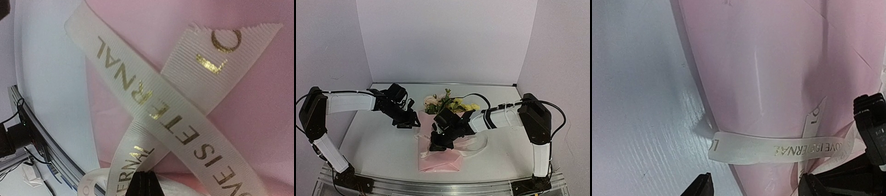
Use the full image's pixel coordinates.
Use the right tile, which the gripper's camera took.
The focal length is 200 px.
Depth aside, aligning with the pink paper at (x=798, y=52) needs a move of 28 mm right and 47 mm up.
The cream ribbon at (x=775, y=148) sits 59 mm from the gripper's fingertips.
